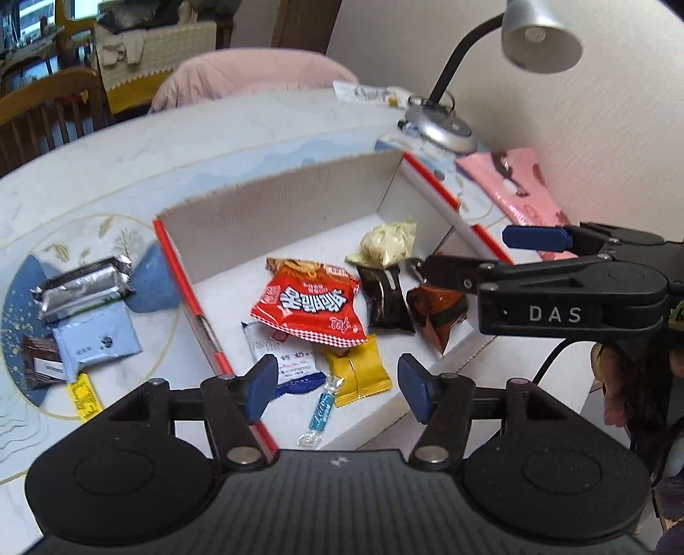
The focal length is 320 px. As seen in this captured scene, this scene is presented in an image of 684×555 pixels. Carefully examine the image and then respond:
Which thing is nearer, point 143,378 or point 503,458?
point 503,458

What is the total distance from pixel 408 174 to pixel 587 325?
298 mm

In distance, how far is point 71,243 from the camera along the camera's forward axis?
284mm

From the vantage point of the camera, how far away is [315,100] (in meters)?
0.579

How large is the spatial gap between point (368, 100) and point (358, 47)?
0.477 metres

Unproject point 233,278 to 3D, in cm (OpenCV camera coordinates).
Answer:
(-10.9, -0.7, 32.1)

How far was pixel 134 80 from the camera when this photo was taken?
4.074 feet

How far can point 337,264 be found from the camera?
1.199ft

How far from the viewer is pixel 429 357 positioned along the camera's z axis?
1.078 ft

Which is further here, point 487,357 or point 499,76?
point 499,76

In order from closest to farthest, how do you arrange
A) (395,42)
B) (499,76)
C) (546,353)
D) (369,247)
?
(369,247) < (546,353) < (499,76) < (395,42)

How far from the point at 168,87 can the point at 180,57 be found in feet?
3.979

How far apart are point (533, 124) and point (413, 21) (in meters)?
0.474

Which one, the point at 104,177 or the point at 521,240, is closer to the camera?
the point at 521,240

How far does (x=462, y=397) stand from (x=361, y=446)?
216mm

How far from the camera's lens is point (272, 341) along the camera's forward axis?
0.280 meters

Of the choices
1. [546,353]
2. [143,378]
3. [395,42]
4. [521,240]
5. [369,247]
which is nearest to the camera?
[521,240]

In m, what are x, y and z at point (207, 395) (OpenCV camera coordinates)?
(-0.040, 0.033, 0.087)

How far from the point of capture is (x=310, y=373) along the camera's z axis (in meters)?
0.273

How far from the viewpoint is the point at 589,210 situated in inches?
22.03

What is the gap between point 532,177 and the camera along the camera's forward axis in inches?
24.40

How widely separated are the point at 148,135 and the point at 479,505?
0.568 m

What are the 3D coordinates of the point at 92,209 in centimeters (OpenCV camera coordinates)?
(-32.0, -9.8, 31.6)
